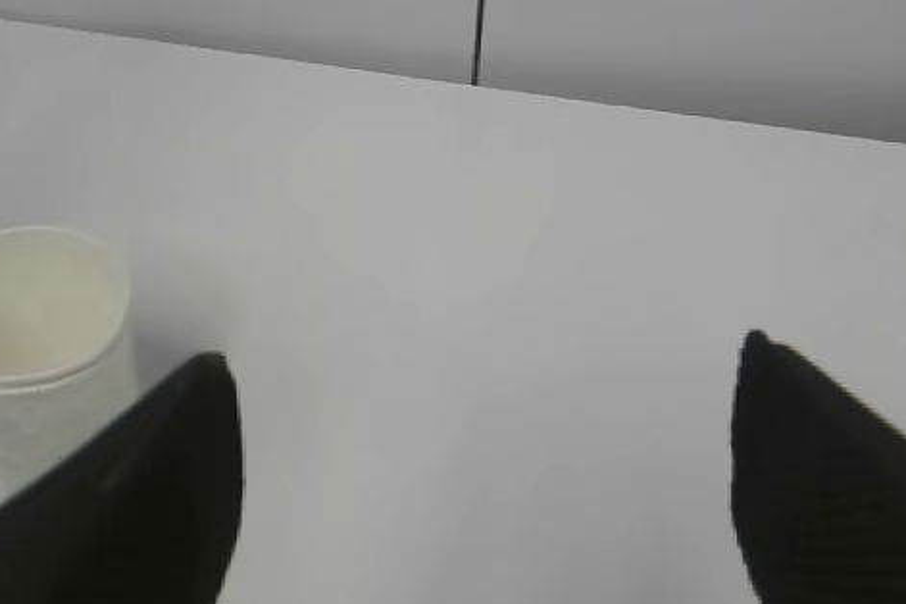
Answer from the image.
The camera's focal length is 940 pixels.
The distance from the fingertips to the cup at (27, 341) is 303 millimeters.
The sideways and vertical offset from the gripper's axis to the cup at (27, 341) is 173 millimeters to the left and 124 millimeters down.
